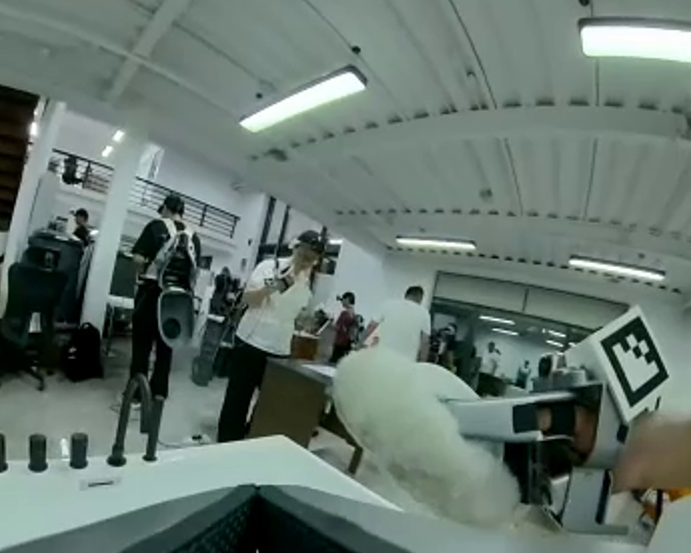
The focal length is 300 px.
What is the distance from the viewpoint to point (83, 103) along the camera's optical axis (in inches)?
78.06

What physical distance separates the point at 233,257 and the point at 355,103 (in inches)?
121.78

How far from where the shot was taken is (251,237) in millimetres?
4931

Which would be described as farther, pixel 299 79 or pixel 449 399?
pixel 299 79

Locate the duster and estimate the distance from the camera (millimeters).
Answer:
[421,431], 195 millimeters

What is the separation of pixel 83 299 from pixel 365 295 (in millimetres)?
4137

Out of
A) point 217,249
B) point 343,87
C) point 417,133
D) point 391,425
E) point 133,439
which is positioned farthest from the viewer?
point 217,249

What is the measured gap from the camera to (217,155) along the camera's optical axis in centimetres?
339.6

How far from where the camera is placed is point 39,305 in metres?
1.49

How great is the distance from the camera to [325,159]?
3.60 metres

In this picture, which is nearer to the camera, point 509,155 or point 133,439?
point 133,439

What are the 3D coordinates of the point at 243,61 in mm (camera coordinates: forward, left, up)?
(2253, 710, 1818)

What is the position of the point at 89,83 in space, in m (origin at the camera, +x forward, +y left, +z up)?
(1.957, 2.077, 1.908)

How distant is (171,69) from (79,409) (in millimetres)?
2961

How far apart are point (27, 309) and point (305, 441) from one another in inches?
85.86

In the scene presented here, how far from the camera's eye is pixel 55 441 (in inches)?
39.88

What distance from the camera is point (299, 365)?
1.72m

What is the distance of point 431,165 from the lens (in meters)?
3.56
